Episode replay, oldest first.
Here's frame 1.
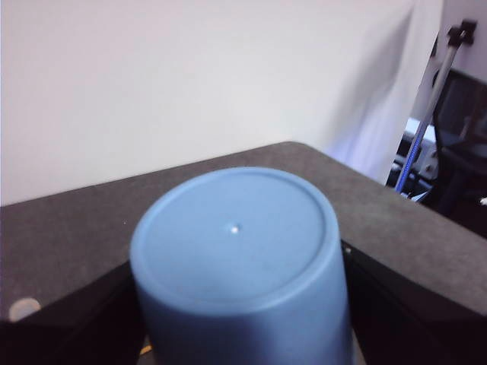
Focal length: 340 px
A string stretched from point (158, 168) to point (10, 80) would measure 12 in.
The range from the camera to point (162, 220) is 4 in.
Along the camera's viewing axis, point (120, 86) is 24 in out.
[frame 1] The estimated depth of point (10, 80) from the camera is 20 in.
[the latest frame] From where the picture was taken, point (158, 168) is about 29 in away.
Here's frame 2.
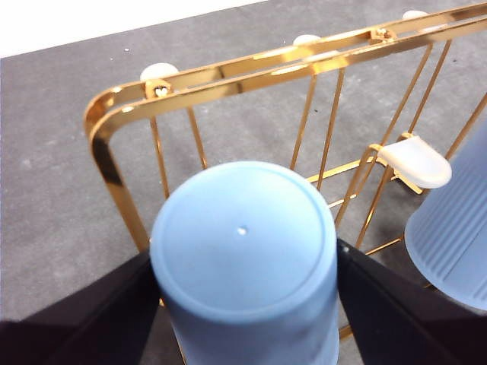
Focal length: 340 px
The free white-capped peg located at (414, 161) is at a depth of 5 in.
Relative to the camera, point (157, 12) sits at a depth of 20 in.
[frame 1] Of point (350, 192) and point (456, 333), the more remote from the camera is point (350, 192).
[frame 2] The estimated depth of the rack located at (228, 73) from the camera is 5 in.
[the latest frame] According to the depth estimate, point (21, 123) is 15 in from the camera.
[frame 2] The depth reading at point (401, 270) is 10 in.
